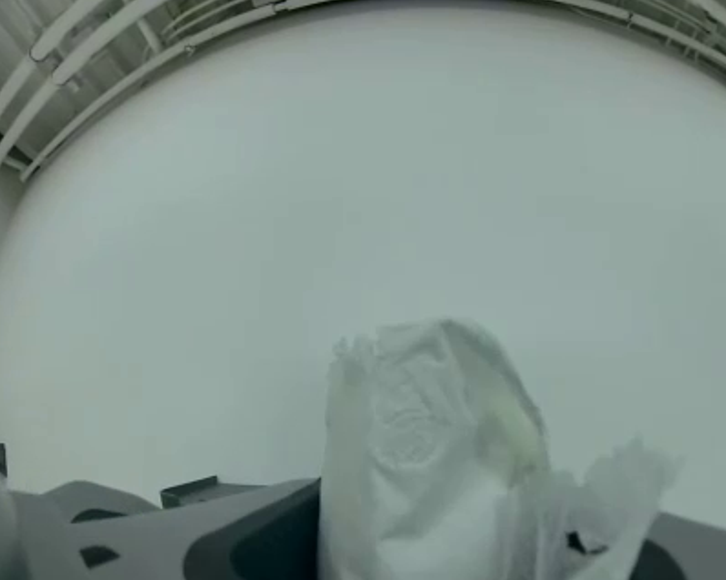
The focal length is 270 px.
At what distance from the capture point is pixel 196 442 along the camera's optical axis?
30.0 cm

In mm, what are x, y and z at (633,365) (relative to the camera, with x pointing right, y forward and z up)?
(321, 221, -77)

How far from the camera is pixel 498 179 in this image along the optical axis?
372 mm

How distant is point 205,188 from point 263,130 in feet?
0.536

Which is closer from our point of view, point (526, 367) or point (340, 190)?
point (526, 367)

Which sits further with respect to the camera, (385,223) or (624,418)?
(385,223)

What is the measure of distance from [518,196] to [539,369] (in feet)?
0.818

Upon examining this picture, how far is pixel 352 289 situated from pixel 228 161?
40.2cm

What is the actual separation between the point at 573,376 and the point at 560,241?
18.3cm

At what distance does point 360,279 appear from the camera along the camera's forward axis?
34.2 cm

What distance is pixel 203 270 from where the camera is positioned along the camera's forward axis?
41.3cm

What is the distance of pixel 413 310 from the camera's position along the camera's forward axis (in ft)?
1.018

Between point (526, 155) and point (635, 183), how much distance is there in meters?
0.207

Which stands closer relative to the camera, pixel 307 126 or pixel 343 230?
pixel 343 230

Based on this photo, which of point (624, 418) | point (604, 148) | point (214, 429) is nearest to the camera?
point (624, 418)

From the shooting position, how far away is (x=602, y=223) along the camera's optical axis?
1.017ft

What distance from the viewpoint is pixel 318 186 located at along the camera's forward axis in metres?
0.430

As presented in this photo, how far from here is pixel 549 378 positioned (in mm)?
243

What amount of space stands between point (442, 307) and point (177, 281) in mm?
402

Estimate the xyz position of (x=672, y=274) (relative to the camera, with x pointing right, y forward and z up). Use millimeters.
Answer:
(441, 253, 51)

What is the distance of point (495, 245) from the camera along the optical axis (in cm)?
32.6

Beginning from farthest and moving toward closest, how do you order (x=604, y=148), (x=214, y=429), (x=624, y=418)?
(x=604, y=148) → (x=214, y=429) → (x=624, y=418)

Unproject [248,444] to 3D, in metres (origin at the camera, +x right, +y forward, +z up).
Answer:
(-0.139, 0.283, -0.169)
